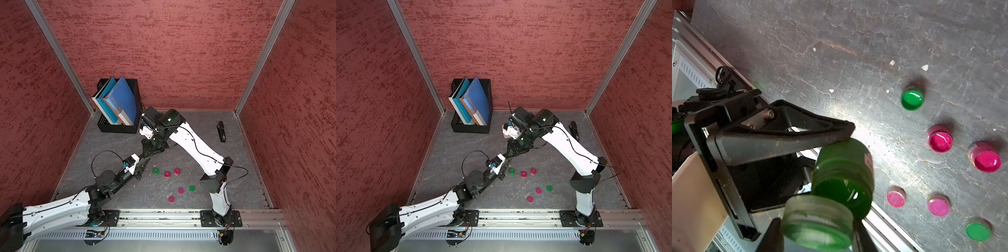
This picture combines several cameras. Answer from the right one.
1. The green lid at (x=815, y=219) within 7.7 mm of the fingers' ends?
no
